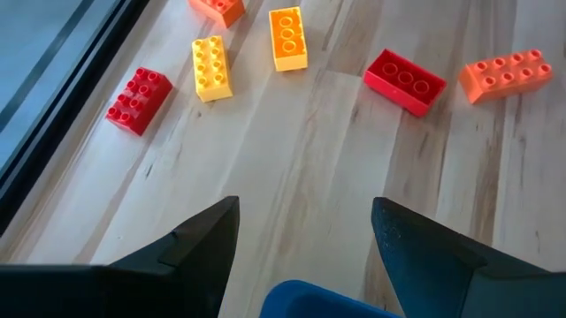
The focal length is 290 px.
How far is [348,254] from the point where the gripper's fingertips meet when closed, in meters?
0.135

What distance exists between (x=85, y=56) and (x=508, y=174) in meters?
0.430

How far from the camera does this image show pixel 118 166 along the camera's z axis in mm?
273

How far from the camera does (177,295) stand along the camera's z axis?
0.057 metres

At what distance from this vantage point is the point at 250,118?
27.7 cm

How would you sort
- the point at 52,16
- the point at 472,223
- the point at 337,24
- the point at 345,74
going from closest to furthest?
the point at 472,223 < the point at 345,74 < the point at 337,24 < the point at 52,16

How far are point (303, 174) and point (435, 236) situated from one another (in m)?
0.181

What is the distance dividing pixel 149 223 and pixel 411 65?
0.894 feet

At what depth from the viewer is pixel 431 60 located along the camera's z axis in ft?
0.922

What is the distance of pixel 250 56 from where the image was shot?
304mm

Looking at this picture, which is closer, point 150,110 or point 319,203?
point 319,203

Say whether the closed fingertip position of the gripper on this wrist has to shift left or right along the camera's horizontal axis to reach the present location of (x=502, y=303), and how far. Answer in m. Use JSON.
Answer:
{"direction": "right", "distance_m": 0.030}

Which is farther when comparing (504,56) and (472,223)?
(504,56)

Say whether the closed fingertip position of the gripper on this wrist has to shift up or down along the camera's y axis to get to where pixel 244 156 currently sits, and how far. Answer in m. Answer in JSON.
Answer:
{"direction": "up", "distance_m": 0.024}

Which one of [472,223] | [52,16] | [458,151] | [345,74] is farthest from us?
[52,16]

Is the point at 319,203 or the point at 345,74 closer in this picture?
the point at 319,203

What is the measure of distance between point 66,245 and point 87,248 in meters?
0.021

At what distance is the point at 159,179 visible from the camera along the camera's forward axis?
26.4cm

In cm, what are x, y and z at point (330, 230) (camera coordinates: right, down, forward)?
(3.7, 5.7, 23.4)

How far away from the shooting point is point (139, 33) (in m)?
0.332

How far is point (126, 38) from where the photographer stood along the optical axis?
33.1cm

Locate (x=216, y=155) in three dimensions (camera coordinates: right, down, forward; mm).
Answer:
(-64, -5, 267)

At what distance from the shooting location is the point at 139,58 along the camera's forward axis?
1.044 feet

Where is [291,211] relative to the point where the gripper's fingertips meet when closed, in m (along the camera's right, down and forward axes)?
(-0.005, 0.023, 0.133)

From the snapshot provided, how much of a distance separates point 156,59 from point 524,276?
13.76 inches

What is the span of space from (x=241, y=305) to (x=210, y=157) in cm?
12.9

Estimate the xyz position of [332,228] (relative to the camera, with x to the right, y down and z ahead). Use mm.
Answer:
(39, 55, 234)
